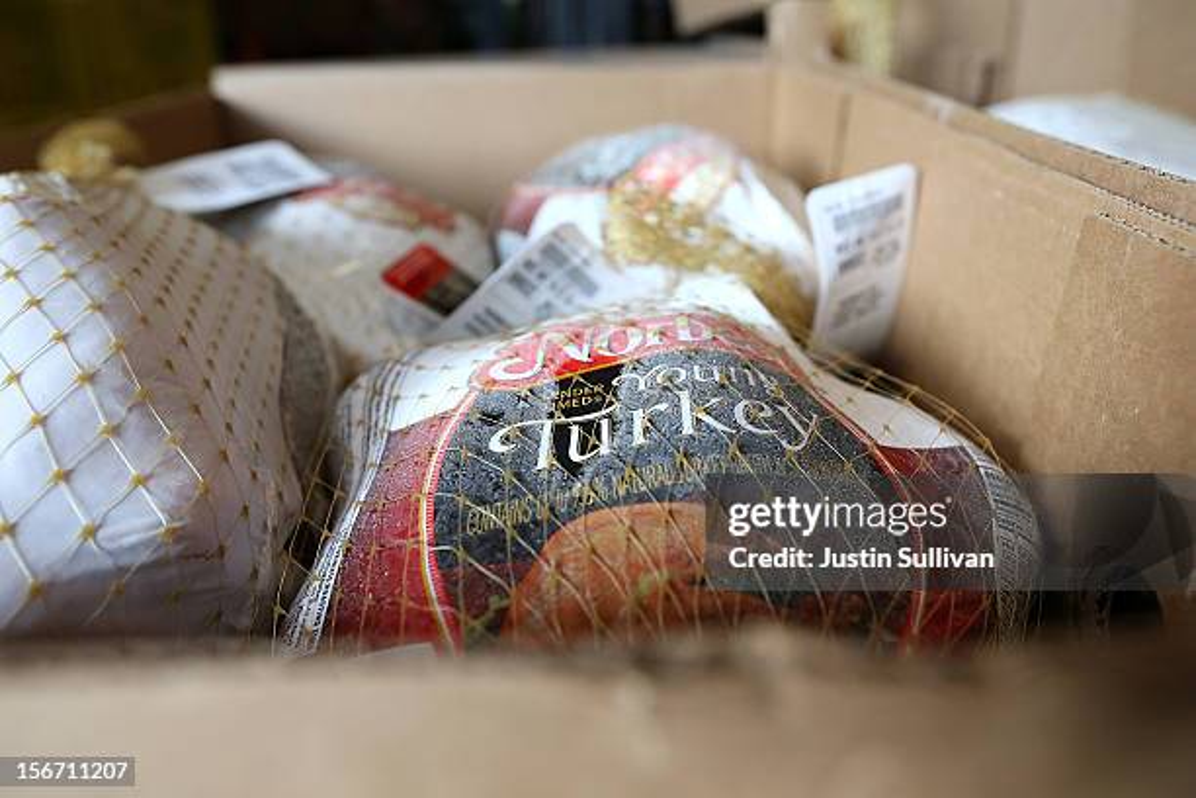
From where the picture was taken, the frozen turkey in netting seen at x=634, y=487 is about 0.46 m away.
